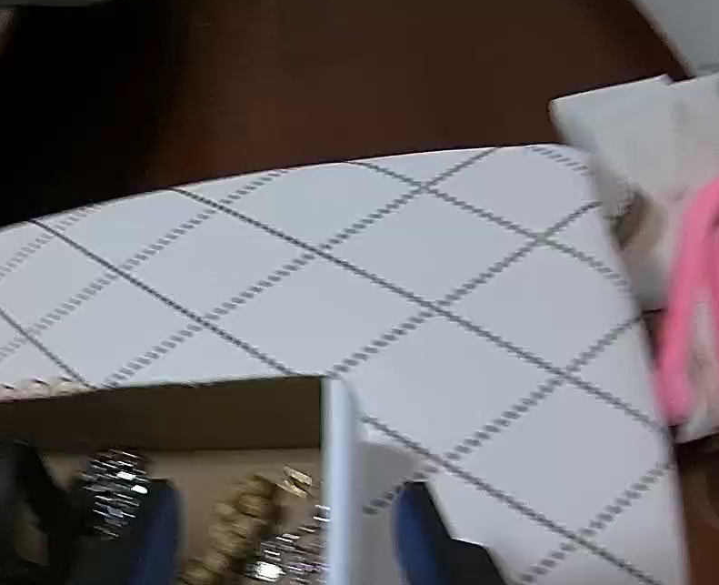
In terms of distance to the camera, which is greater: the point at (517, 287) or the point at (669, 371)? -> the point at (669, 371)
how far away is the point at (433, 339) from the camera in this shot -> 23.8 cm
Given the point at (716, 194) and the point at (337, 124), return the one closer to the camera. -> the point at (716, 194)
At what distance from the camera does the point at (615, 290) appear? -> 23.9 cm
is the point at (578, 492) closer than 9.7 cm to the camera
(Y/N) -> N
